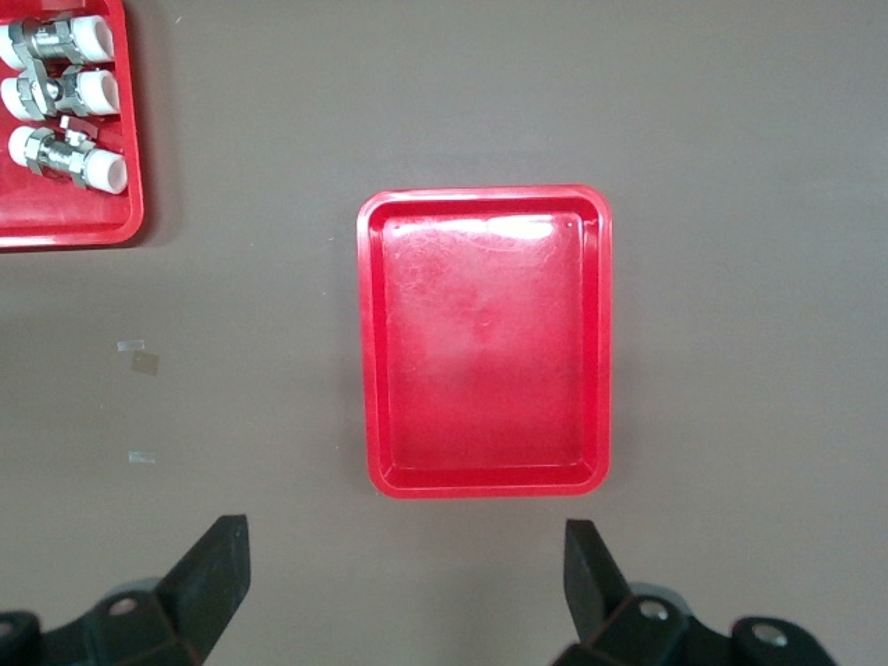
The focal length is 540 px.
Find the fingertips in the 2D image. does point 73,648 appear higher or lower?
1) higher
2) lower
2
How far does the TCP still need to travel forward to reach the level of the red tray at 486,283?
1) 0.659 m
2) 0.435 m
2
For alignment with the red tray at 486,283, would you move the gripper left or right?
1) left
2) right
2
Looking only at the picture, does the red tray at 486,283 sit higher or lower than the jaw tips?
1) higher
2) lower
1
